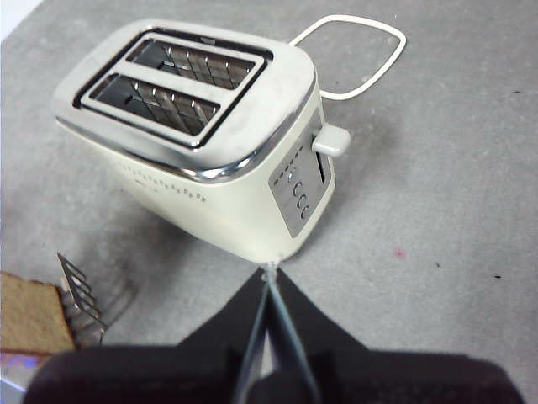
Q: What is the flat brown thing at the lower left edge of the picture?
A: It looks like a slice of bread.
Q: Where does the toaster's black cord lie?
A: The cord is white, behind the toaster.
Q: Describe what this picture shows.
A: A cream toaster with a shiny metal top sits on a grey surface, with a brown slice that looks like bread at the lower left and a dark gripper at the bottom.
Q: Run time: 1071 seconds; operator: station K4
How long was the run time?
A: The run time was 1071 seconds.
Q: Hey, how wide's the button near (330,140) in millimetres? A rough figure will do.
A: 28 mm
